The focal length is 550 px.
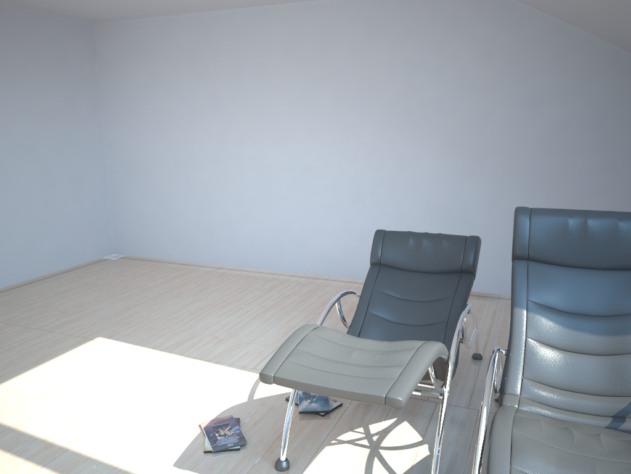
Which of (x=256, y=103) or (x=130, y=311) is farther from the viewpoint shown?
(x=256, y=103)

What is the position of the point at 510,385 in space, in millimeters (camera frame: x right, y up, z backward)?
(948, -720, -2655)

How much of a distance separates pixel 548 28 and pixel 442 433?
12.6ft

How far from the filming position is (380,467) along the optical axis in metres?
2.77

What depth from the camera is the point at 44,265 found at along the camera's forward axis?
626 centimetres

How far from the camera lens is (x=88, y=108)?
6.69m

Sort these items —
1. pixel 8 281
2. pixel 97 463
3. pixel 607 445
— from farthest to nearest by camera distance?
pixel 8 281, pixel 97 463, pixel 607 445

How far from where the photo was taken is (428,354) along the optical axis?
2403 mm

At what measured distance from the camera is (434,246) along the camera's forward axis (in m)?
3.76

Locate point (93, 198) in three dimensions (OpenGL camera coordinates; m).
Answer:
(-2.79, 0.48, -6.87)

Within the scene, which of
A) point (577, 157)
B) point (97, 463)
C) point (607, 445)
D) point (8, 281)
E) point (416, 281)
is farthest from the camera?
point (8, 281)

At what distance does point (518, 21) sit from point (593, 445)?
3990 millimetres

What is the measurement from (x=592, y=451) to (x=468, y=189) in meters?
3.57

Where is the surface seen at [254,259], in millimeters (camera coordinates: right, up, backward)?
(-715, -265, -6435)

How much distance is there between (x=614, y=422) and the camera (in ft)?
8.03

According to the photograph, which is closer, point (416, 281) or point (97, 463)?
point (97, 463)

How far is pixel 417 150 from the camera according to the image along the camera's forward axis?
5461mm

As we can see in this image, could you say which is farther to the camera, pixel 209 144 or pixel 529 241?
pixel 209 144

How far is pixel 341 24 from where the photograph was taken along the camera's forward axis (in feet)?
18.1

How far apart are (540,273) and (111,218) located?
5.78m

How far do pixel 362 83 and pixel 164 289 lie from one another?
298 cm

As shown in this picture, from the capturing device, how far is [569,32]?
4.76 m

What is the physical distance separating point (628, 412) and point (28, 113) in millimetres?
6079
